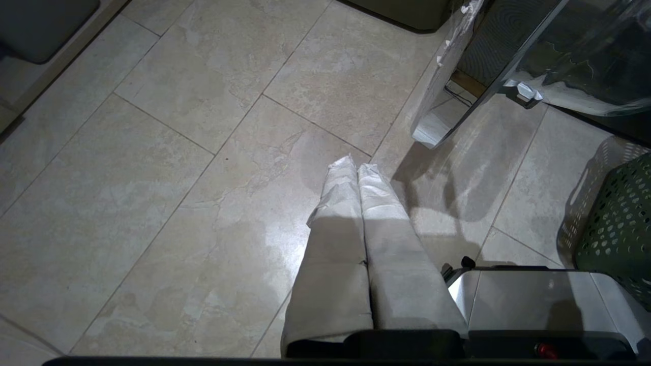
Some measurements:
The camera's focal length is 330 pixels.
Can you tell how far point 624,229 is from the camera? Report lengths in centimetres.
About 64.2 cm.
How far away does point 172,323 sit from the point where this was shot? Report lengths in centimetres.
About 71.5 cm.
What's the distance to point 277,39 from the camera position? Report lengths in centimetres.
About 91.0 cm.
